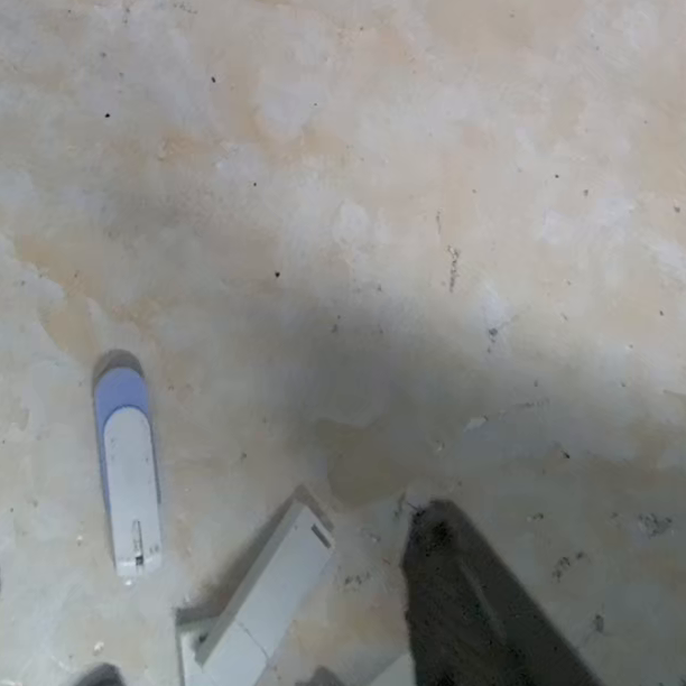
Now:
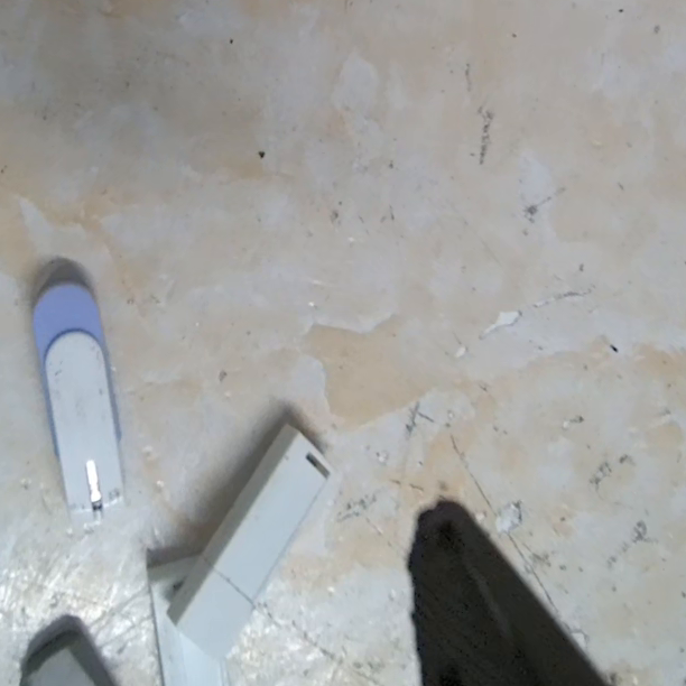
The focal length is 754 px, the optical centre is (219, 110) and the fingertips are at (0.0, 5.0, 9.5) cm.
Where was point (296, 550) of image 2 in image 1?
[303, 618]
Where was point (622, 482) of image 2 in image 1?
[580, 576]
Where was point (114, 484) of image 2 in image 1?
[154, 542]
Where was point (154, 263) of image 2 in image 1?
[191, 358]
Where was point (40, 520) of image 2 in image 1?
[90, 574]
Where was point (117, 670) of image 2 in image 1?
out of view
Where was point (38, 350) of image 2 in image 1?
[97, 423]
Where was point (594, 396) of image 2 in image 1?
[552, 496]
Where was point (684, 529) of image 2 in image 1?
[637, 625]
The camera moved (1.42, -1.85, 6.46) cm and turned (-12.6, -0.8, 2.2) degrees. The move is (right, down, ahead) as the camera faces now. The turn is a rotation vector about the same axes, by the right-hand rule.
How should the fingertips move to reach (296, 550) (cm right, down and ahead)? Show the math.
Same point in image 1: (303, 618)
Lens distortion: small
Corrected for the turn = (303, 618) rotated by (12.6, 0.8, -2.2) degrees = (318, 402)
Parallax in y = 402 - 550 = -148 px
Pixels from centre = 402 - 110 = 292 px
Depth = (focal length · move down - pixels from centre · move ahead) / parallax = (754 · (-1.85) - 292 · 6.46) / (-148) = (-1394.9 - 1886.32) / (-148) = -3281.22 / (-148) = 22.2 cm
Right of the camera ≈ 2.3 cm
Down from the camera ≈ 12.1 cm
From the fingertips = (right, down, depth) - fingertips = (2.3, 12.1, 22.2) - (0.0, 5.0, 9.5) = (2.3, 7.1, 12.7) cm
Is that point where the fingertips would close? no
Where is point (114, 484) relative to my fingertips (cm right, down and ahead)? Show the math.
Same point in image 1: (154, 542)
Lens distortion: small
Corrected for the turn = (154, 542) rotated by (12.6, 0.8, -2.2) degrees = (182, 345)
Parallax in y = 345 - 484 = -139 px
Pixels from centre = 345 - 110 = 235 px
Depth = (focal length · move down - pixels from centre · move ahead) / parallax = (754 · (-1.85) - 235 · 6.46) / (-139) = (-1394.9 - 1518.1) / (-139) = -2913 / (-139) = 21.0 cm
Right of the camera ≈ -2.9 cm
Down from the camera ≈ 9.7 cm
From the fingertips = (right, down, depth) - fingertips = (-2.9, 9.7, 21.0) - (0.0, 5.0, 9.5) = (-2.9, 4.7, 11.5) cm
Is that point where the fingertips would close? no
